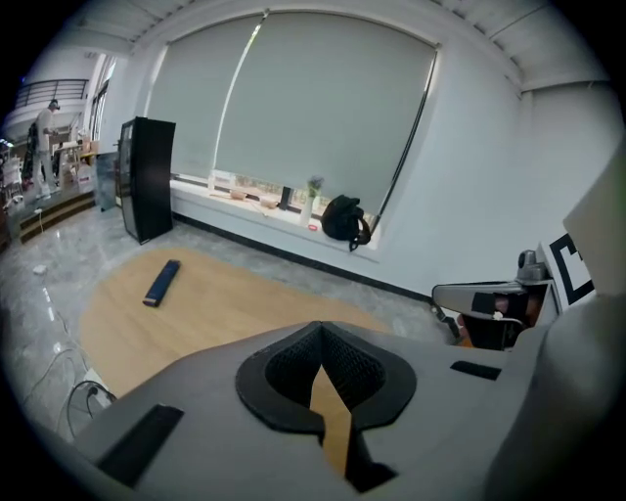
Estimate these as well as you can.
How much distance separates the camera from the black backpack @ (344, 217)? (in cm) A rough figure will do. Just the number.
106
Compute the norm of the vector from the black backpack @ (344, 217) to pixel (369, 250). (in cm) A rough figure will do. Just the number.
37
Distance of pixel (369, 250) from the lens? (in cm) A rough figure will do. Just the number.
121
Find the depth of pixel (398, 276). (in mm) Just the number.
1297
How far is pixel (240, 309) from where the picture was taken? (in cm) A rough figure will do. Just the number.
35
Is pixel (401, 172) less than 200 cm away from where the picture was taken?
yes
